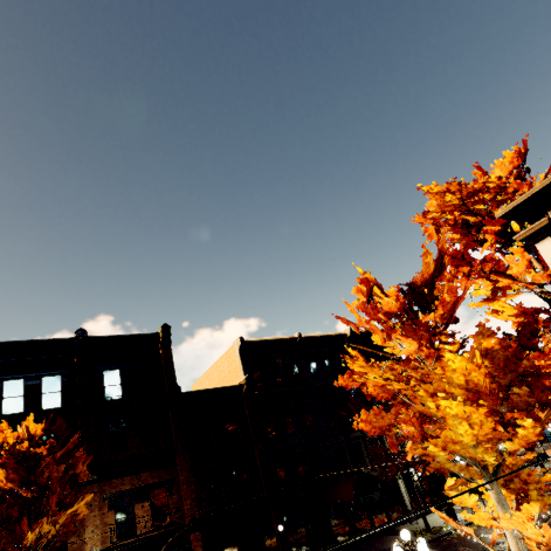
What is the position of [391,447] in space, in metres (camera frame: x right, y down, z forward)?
(2.82, 4.30, 9.13)

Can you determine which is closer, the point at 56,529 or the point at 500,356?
the point at 500,356

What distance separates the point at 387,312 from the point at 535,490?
5.29 meters

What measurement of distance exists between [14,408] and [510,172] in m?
25.9

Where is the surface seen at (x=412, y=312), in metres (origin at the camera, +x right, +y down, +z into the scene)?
(3.79, 1.14, 10.78)

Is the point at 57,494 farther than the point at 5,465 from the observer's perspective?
Yes

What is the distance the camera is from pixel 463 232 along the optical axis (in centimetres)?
1814

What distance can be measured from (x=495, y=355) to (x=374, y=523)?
861 inches

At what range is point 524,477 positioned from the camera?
362 inches

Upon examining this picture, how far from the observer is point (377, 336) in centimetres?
1244

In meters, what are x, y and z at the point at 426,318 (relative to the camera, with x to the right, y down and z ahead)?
(3.39, 1.06, 8.76)

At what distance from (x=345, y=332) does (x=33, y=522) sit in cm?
2453

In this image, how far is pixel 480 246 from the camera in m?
18.5

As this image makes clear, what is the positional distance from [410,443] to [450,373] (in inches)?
94.5

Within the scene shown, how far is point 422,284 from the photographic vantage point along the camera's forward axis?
10.8 m

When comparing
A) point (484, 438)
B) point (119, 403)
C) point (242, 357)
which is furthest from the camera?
point (242, 357)

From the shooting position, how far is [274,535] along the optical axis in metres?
20.5

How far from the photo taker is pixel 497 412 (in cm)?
850

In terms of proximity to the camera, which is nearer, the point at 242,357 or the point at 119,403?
the point at 119,403

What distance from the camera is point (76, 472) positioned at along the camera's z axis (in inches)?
581

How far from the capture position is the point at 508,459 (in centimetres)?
828

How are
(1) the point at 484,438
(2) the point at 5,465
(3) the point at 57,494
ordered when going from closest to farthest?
(1) the point at 484,438 → (2) the point at 5,465 → (3) the point at 57,494

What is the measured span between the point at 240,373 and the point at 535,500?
1936 centimetres
